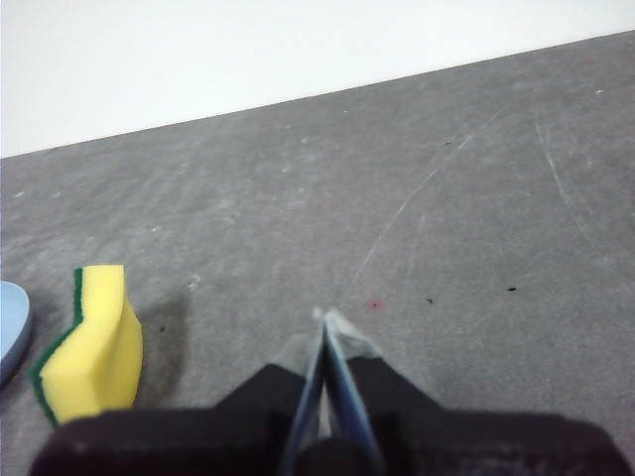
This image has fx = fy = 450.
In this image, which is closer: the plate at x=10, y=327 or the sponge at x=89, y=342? The sponge.
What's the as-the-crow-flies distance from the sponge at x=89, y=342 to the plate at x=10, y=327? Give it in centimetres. 16 centimetres.
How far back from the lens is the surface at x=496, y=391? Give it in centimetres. 23 centimetres.
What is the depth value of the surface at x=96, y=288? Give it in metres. 0.28 metres.
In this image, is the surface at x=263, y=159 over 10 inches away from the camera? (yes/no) Yes.
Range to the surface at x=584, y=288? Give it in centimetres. 28 centimetres.
